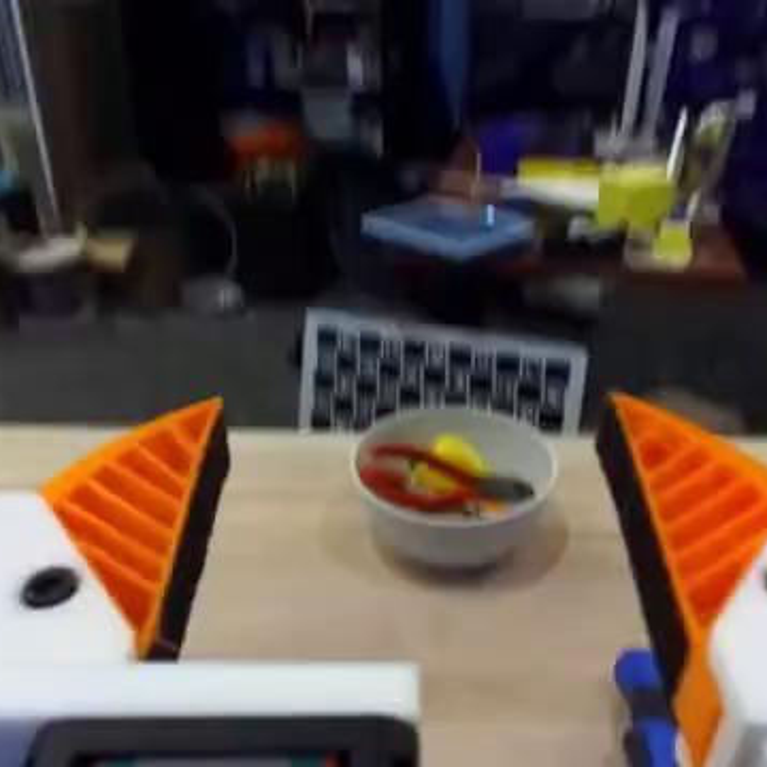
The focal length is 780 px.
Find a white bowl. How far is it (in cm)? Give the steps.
Pixel: (439, 540)
Edges: (356, 488), (552, 488)
Size in pixels = 552 - 356 = 196 px
Physical size: about 14.4 cm
Distance = focal length * physical size / size in pixels = 780 * 14.4 / 196 = 57.3 cm
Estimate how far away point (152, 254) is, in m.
3.210
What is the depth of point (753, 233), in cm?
363.4
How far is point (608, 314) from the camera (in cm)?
316.8
